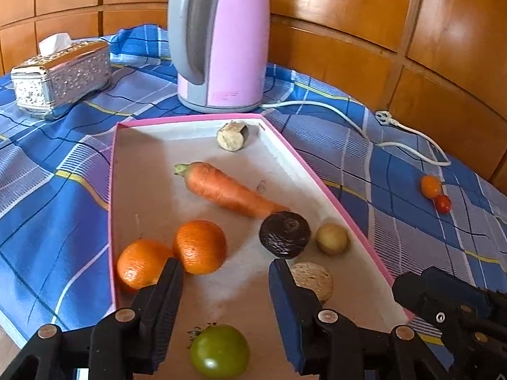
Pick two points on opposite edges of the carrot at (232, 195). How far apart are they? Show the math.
Physical size ≈ 2.6 cm
Edge pixels: (226, 208), (239, 182)
Apparent size = sqrt((239 - 226)^2 + (208 - 182)^2) = 29 px
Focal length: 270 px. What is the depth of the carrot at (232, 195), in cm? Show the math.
Depth = focal length * physical size / apparent size = 270 * 2.6 / 29 = 24.2 cm
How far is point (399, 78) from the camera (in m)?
0.428
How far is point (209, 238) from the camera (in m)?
0.175
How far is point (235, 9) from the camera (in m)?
0.287
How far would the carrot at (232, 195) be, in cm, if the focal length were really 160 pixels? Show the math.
Depth = focal length * physical size / apparent size = 160 * 2.6 / 29 = 14.3 cm
